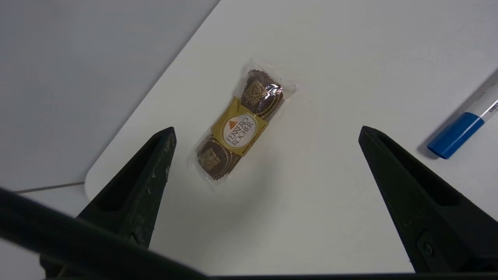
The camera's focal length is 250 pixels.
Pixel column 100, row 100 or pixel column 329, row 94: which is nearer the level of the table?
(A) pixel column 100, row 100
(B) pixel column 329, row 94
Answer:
B
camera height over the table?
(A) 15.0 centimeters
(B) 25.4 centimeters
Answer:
B
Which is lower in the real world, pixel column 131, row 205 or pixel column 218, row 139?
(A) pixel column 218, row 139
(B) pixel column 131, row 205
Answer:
A
